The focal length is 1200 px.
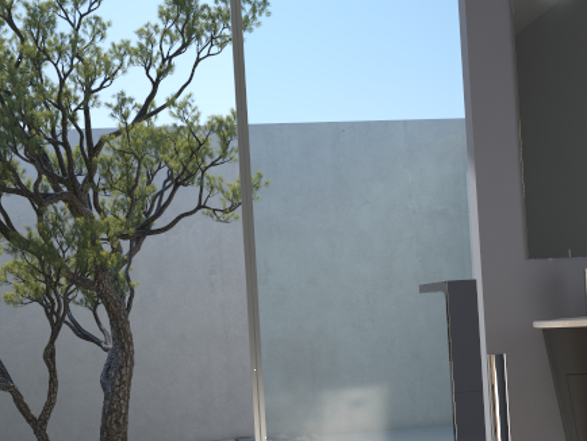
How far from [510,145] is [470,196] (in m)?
0.26

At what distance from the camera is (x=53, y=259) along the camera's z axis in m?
7.30

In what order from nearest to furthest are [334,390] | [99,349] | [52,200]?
[334,390] < [52,200] < [99,349]

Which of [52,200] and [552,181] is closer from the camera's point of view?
[552,181]

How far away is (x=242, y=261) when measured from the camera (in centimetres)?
1048

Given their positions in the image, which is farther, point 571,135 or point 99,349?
point 99,349

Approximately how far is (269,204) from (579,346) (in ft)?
4.34

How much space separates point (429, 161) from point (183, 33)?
2.75m

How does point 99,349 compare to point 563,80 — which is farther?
point 99,349

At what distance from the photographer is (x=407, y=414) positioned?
15.2ft

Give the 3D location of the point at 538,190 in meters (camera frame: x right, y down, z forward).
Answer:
(0.96, -0.12, 4.63)

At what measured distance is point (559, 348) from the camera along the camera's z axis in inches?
162

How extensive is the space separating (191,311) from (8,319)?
59.5 inches

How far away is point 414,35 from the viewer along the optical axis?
15.6 ft

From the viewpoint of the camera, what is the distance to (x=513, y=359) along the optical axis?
4.57 metres

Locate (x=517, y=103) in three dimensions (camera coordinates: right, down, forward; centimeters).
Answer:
(88, -46, 466)

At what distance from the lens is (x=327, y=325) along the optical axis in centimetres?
461

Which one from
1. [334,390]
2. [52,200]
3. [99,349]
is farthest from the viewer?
[99,349]

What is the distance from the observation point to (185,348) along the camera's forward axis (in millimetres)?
10354

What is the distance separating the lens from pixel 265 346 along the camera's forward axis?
15.0 feet

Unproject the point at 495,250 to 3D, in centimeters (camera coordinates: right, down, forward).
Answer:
(78, 12, 460)

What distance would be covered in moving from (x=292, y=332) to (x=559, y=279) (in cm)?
106

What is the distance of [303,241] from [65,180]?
2853 mm
